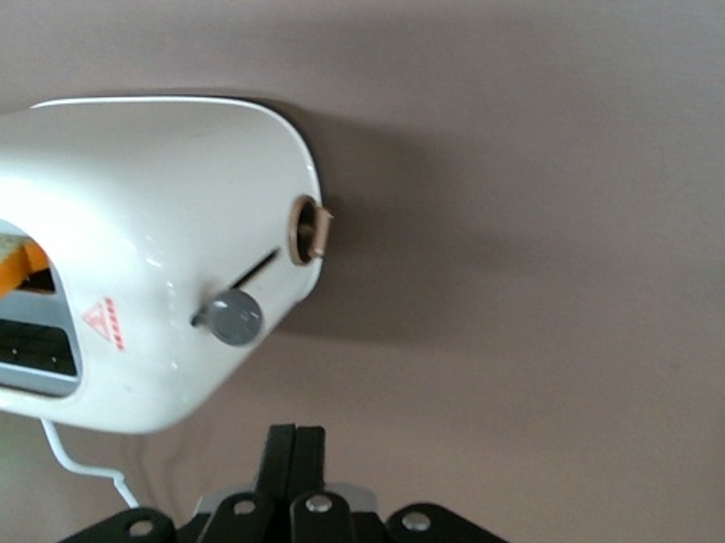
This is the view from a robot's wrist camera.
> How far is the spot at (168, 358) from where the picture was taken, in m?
Somewhere near 0.235 metres.
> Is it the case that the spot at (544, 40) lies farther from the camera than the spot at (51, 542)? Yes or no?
No
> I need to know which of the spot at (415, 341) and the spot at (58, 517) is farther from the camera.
The spot at (58, 517) is the farther one.
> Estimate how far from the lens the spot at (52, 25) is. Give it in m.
I'd say 0.368 metres.
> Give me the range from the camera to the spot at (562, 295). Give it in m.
About 0.341 metres from the camera.
